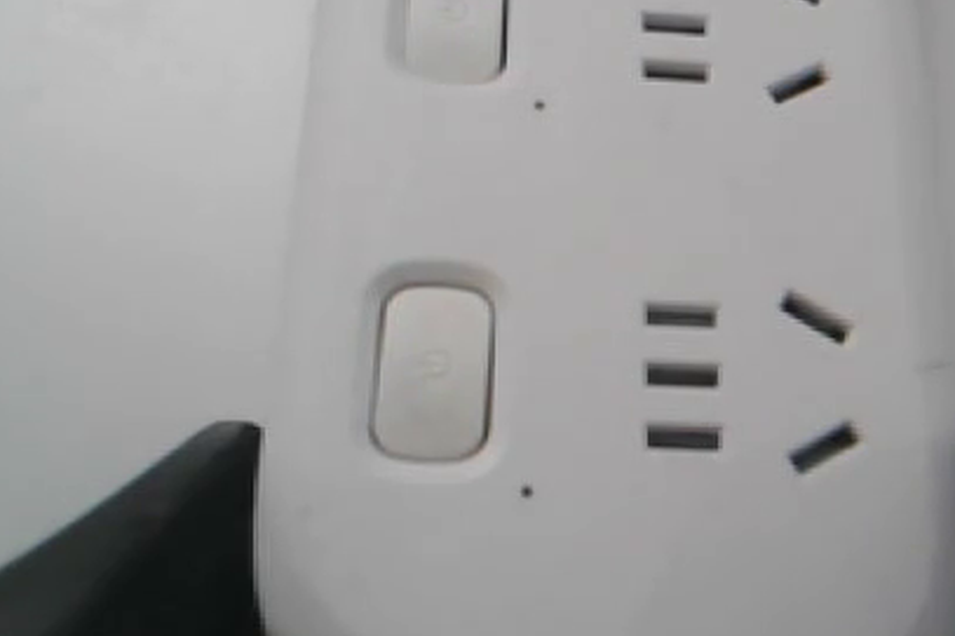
What is the distance that the fingertips are from the power strip at <611, 198> in centimetres? Just the number.
=> 3.6
